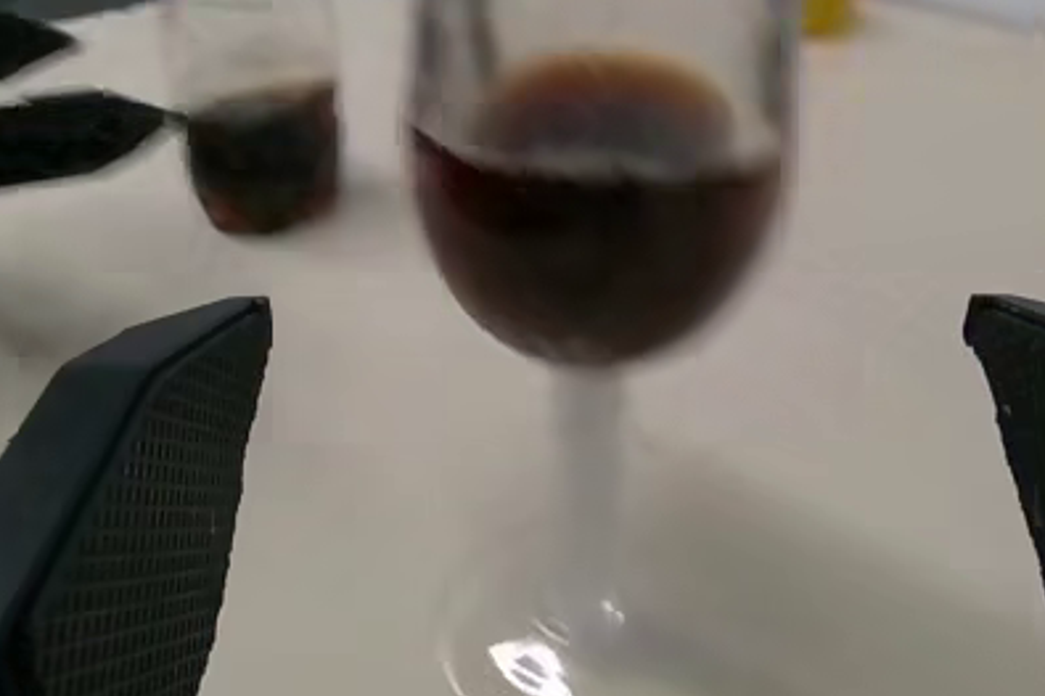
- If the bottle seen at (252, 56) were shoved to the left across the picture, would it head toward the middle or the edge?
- The edge
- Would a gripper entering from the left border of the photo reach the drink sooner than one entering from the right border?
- Yes
